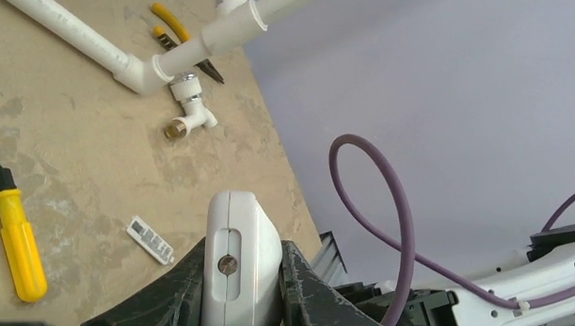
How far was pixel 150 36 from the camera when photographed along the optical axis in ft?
1.785

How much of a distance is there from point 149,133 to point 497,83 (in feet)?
2.011

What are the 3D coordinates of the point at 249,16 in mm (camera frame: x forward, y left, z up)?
(401, 37, 143)

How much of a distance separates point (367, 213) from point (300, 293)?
790mm

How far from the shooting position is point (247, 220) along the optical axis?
10.8 centimetres

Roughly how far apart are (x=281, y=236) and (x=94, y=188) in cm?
36.9

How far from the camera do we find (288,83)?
2.833 ft

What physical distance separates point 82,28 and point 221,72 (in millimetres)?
318

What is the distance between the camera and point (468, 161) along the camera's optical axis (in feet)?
2.555

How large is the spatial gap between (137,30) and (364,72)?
1.479 ft

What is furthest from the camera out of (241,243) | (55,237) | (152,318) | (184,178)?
(184,178)

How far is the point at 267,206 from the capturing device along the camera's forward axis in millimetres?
676

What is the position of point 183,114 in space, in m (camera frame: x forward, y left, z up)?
(0.547, 0.142, 0.065)

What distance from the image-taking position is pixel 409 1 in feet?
2.505

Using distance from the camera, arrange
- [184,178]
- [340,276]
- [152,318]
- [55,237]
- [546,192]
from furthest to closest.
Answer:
[340,276] → [546,192] → [184,178] → [55,237] → [152,318]

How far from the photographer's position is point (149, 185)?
0.440m

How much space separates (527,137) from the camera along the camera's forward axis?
2.436 feet

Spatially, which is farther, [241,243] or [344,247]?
[344,247]

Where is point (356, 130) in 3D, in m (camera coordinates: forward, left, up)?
(0.836, -0.139, 0.065)

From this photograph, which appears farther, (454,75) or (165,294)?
(454,75)

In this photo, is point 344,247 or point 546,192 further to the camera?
point 344,247

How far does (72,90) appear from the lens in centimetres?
39.0

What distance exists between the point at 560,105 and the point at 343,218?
445 millimetres
